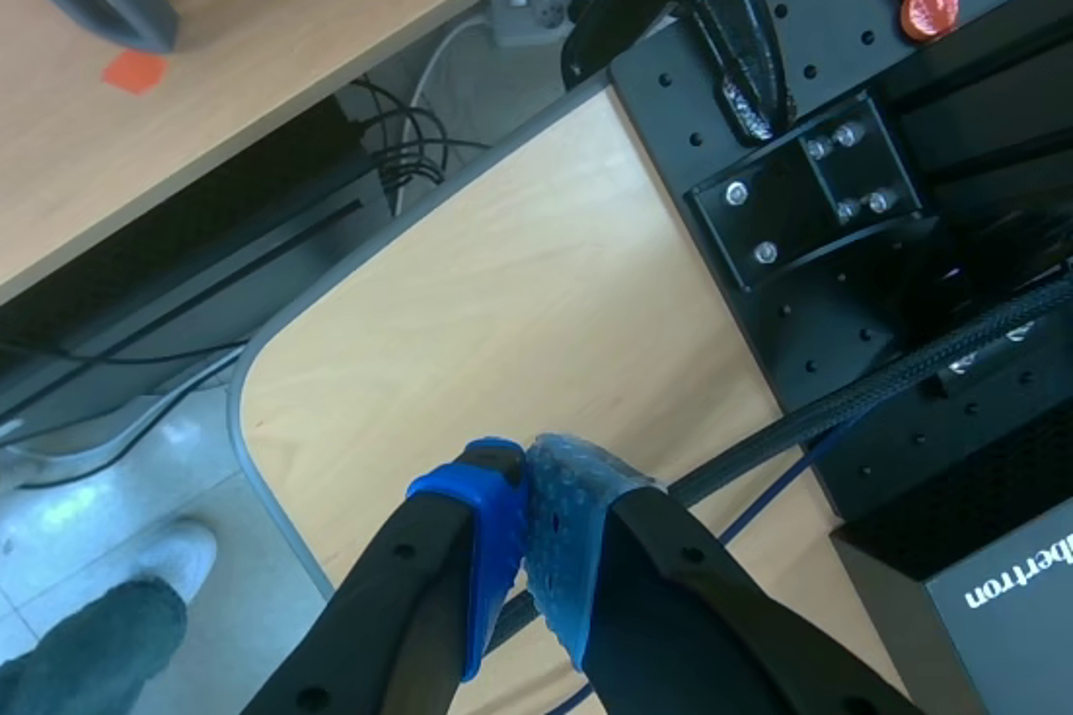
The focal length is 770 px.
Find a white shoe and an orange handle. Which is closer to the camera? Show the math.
White shoe: pixel (180, 554), depth ≈ 108.1 cm
Orange handle: pixel (927, 16), depth ≈ 33.8 cm
Depths: 33.8 < 108.1
Answer: orange handle
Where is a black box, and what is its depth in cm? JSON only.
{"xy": [962, 564], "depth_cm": 31.2}
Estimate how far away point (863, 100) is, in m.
0.294
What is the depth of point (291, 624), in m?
1.181
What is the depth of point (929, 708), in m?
0.378
